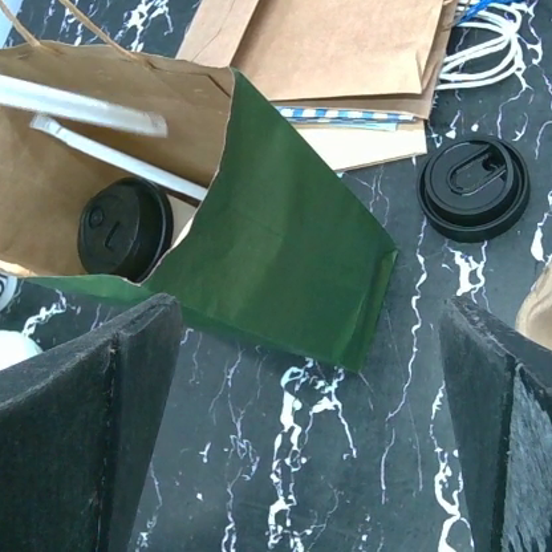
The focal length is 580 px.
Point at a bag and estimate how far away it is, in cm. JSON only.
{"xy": [277, 267], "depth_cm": 32.2}
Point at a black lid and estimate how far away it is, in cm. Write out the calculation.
Location: (473, 193)
Endpoints: (451, 142), (497, 234)
Apparent size = √((497 − 451)² + (234 − 142)²) = 103 px
True size ≈ 8.4 cm
Depth = focal length × true size ÷ apparent size = 580 × 8.4 ÷ 103 = 47.3 cm
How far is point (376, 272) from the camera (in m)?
0.451
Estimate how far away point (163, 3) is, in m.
0.721
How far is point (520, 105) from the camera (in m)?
0.494
